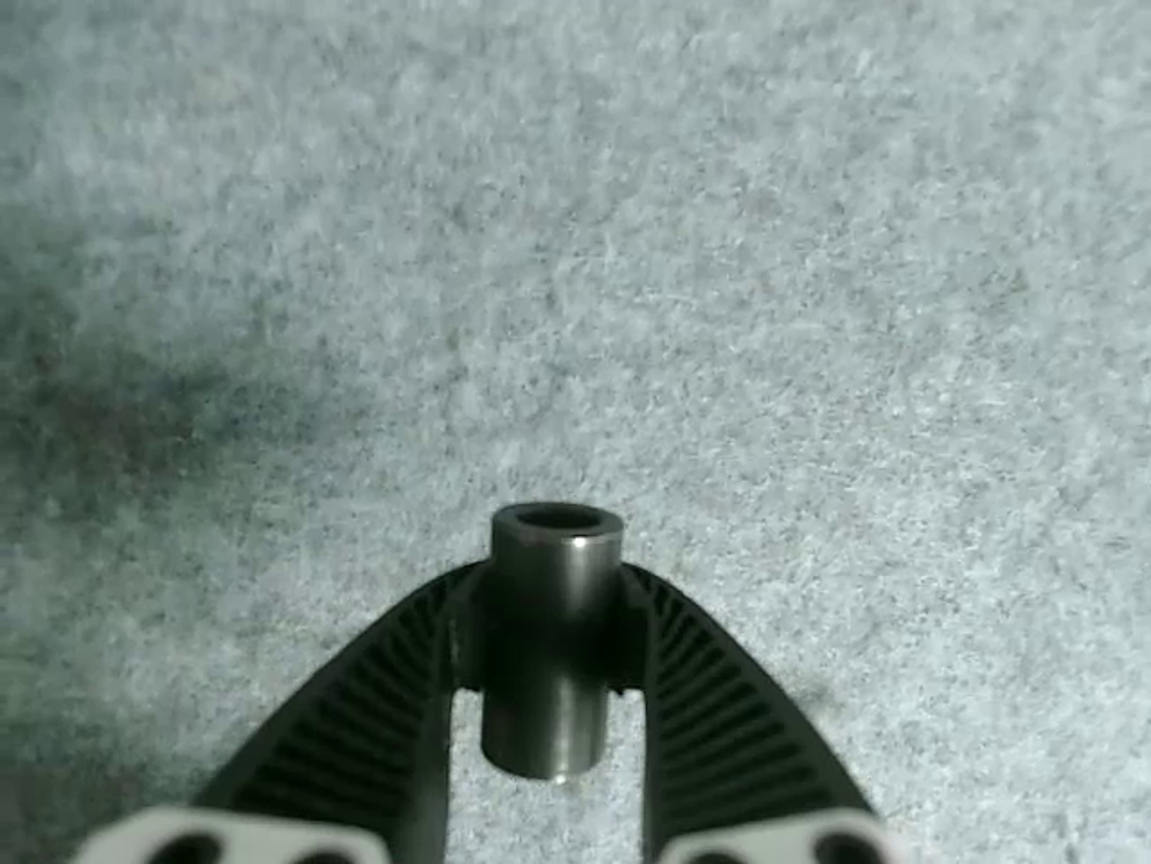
* **the dark cylindrical metal sleeve size along longest axis:** 0.04m
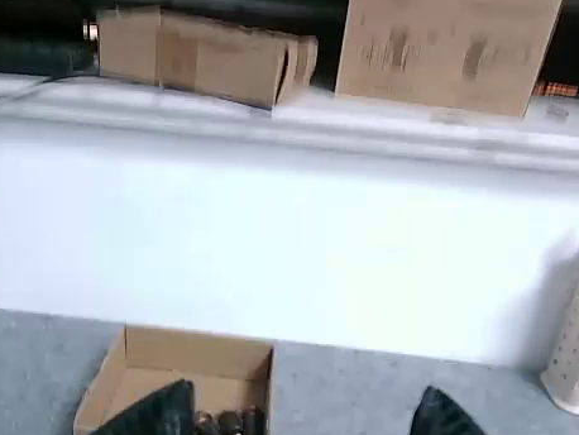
* **the box seen at (257, 67) size along longest axis:** 0.20m
